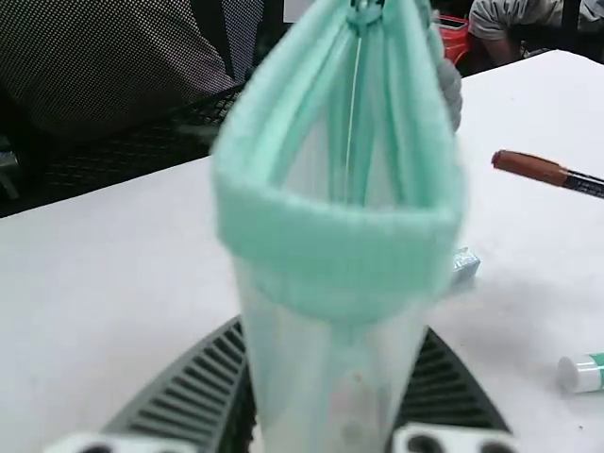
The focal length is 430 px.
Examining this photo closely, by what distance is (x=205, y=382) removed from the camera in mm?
118

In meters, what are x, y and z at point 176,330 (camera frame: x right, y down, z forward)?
(-0.086, 0.069, 0.290)

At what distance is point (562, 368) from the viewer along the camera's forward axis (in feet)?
0.800

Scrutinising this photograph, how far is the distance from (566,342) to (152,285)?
0.919 feet

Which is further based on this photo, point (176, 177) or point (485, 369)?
point (176, 177)

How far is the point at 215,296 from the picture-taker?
30.7cm

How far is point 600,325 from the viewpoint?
26.3 centimetres

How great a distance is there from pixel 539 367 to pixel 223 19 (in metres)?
0.637

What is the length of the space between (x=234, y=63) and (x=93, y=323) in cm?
54.7

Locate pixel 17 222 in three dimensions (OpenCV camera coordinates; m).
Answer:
(-0.262, -0.006, 0.394)

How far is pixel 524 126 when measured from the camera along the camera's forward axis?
0.456 metres

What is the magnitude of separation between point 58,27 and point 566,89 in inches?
24.80

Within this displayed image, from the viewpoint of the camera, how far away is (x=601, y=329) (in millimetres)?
261

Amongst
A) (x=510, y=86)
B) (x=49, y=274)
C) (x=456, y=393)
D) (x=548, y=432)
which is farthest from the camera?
(x=510, y=86)

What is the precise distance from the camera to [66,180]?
0.647 meters

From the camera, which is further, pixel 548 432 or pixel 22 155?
pixel 22 155

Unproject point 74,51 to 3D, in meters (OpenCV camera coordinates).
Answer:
(-0.304, -0.236, 0.570)

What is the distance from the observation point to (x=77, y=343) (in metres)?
0.291

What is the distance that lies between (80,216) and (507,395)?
0.365m

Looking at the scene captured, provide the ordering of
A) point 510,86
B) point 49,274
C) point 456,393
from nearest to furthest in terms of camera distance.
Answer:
point 456,393, point 49,274, point 510,86

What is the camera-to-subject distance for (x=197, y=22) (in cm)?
64.9

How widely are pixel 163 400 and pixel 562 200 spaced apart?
0.351 meters

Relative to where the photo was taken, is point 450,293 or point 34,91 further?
point 34,91
